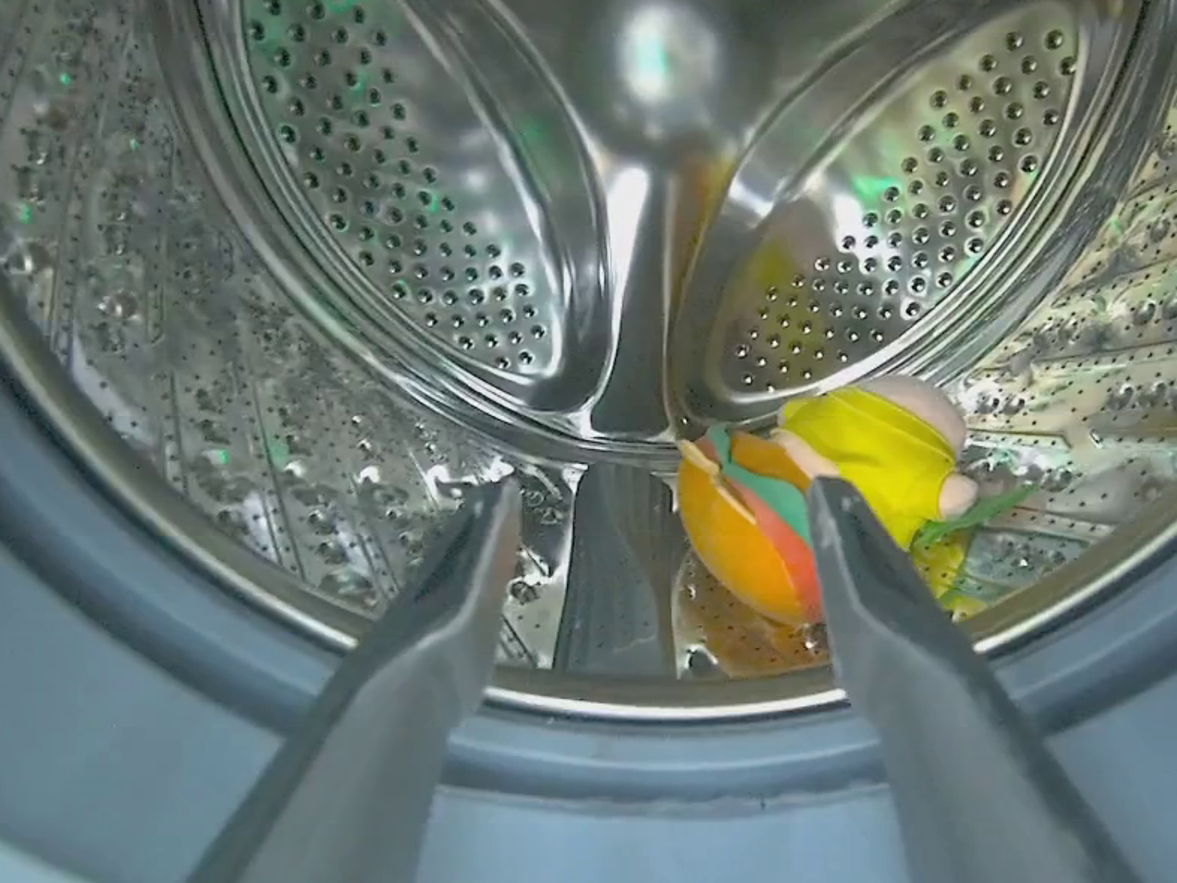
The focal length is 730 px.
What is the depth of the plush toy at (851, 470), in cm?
39.5
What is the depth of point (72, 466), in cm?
18.2
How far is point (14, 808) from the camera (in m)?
0.134
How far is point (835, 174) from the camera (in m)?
0.444
